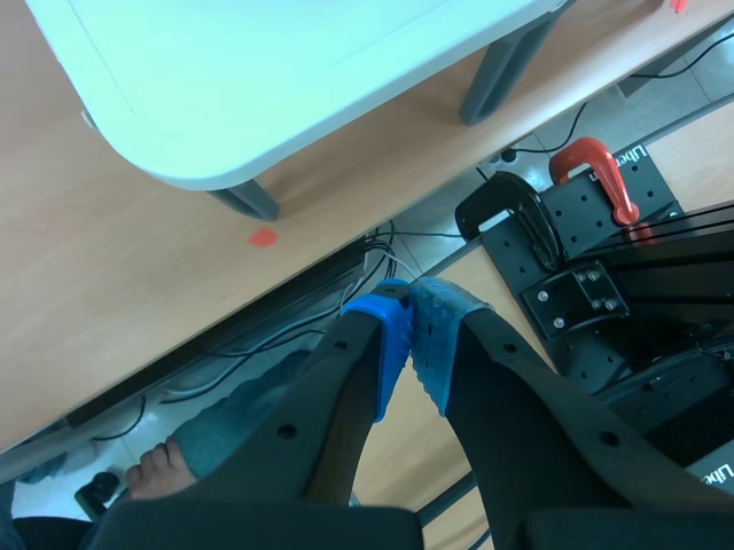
How much distance separates the camera from point (494, 64)?
(A) 20.1 cm (B) 7.1 cm (C) 33.8 cm (D) 11.9 cm
C
checking depth order, point (442, 315) or point (135, 59) nearer the camera?
(A) point (442, 315) (B) point (135, 59)
A
Length of the straight line joining point (320, 399) and point (6, 306)?
(A) 25.4 cm (B) 53.6 cm
B
Next, the distance between point (92, 40) and point (135, 59). (Unit: centimeters)
2.5 cm.
Which one is more in the foreground, point (92, 40) or point (320, 399)?
(A) point (320, 399) (B) point (92, 40)
A
If you stretched a string from point (673, 111) straight to point (442, 315), how long would it be?
(A) 93.2 cm (B) 63.1 cm (C) 137.7 cm (D) 203.3 cm
C
